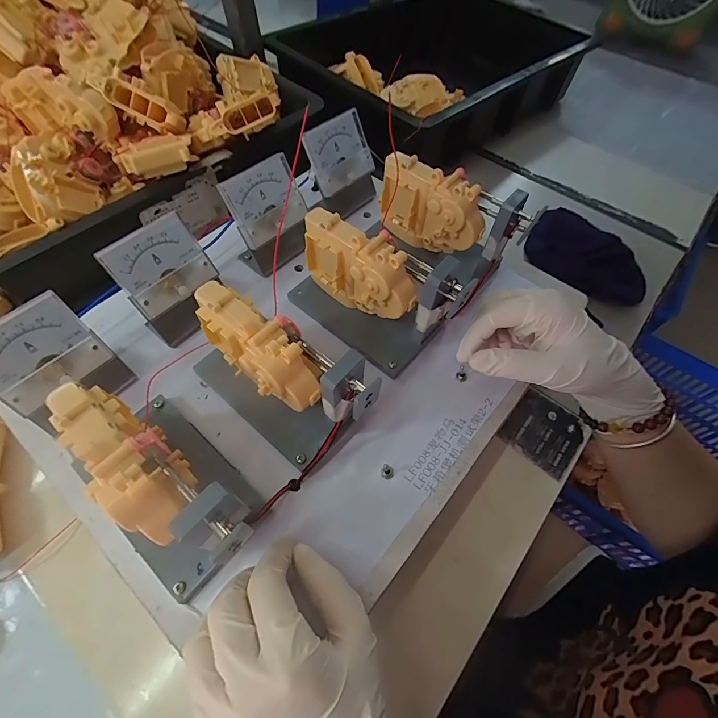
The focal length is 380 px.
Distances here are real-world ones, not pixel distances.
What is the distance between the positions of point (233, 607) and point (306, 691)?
49mm

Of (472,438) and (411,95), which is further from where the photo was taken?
(411,95)

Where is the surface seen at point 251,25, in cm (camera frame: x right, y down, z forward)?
(-14.1, -43.7, 50.1)

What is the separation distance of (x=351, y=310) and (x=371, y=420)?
97 millimetres

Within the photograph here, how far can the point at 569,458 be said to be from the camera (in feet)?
1.134

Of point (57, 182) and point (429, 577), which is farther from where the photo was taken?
point (57, 182)

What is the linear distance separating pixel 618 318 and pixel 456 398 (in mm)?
271

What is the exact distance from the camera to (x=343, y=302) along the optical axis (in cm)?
32.1

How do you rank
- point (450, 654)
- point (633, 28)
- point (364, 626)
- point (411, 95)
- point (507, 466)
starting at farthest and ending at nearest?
point (633, 28)
point (411, 95)
point (507, 466)
point (450, 654)
point (364, 626)

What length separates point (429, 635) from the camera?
0.277 metres

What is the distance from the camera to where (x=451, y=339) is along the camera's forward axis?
32.1cm

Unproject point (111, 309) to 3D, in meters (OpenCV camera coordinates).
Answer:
(-0.212, -0.043, 0.328)

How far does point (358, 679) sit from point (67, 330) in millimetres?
269

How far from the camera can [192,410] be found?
0.937 feet

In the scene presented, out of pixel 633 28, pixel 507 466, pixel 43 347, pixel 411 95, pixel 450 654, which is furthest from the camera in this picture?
pixel 633 28

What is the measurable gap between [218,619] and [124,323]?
9.74 inches

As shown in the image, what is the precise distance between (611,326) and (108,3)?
2.101 feet

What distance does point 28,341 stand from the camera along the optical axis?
0.241 meters

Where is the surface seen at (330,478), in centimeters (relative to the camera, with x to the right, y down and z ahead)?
(-2.0, 8.2, 26.5)

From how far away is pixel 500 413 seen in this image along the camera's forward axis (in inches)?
11.43

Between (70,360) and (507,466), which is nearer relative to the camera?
(70,360)

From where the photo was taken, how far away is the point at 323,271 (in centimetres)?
31.6

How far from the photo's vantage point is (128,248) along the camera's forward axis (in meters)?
0.269
